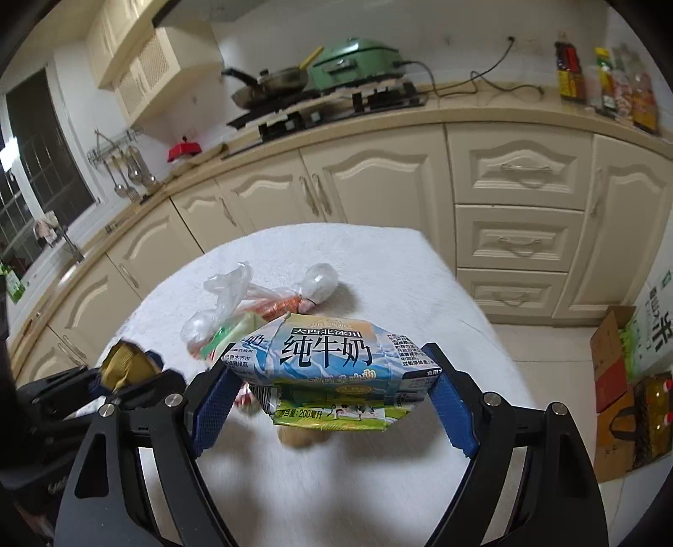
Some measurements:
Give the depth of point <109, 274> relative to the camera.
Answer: Looks like 79.4 cm.
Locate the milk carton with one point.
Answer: <332, 370>
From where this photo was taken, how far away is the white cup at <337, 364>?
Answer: I don't see the white cup anywhere in the frame.
